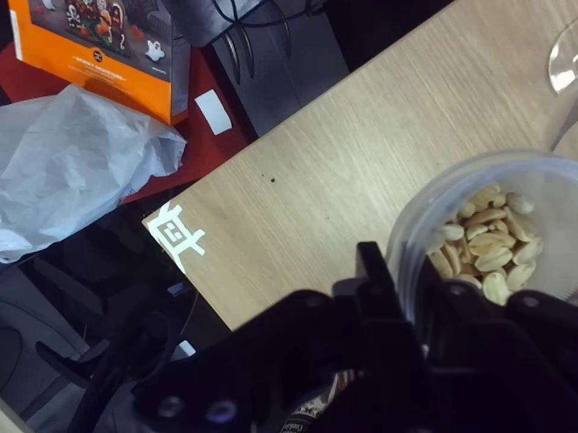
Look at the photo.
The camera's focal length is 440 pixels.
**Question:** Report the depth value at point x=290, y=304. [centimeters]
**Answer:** 11.8

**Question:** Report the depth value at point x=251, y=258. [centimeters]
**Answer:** 70.7

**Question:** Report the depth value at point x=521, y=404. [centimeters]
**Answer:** 7.6

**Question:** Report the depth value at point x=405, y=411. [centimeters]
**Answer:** 7.2

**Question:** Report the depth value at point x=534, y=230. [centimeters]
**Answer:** 18.3

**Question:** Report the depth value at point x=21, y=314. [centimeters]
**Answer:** 255.7

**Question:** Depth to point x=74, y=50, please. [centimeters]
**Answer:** 80.4

